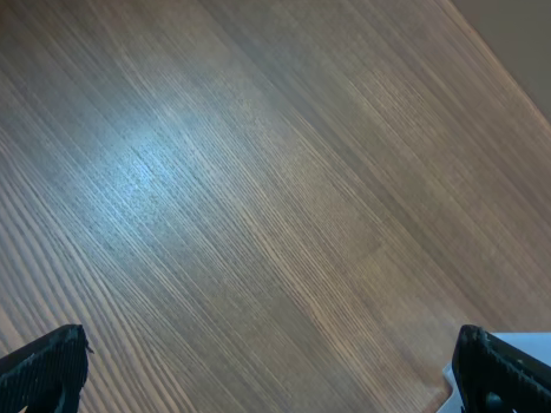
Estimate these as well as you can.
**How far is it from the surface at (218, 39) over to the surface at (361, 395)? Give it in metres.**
About 0.370 m.

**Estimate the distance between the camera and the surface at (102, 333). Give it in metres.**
About 0.307 m.

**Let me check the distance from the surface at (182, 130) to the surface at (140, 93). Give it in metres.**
About 0.052 m.

